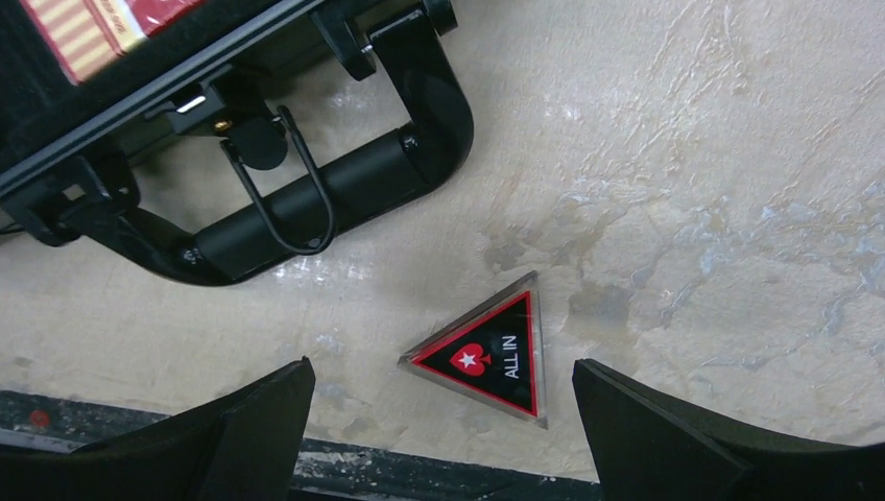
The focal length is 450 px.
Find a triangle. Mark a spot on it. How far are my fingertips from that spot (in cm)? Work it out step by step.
Where the fingertips would meet: at (443, 368), depth ~ 14.6 cm
Triangle: at (480, 357), depth ~ 18.9 cm
Forward = object depth - fingertip depth = 18.9 - 14.6 = 4.3 cm
Right of the fingertips ~ 1.5 cm
Down from the fingertips ~ 0.6 cm
Total distance = sqrt(forward**2 + right**2 + down**2) = sqrt(4.3**2 + 1.5**2 + 0.6**2) = 4.6 cm
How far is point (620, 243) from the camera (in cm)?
17.7
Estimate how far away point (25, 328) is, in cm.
21.4
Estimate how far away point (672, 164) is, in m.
0.167
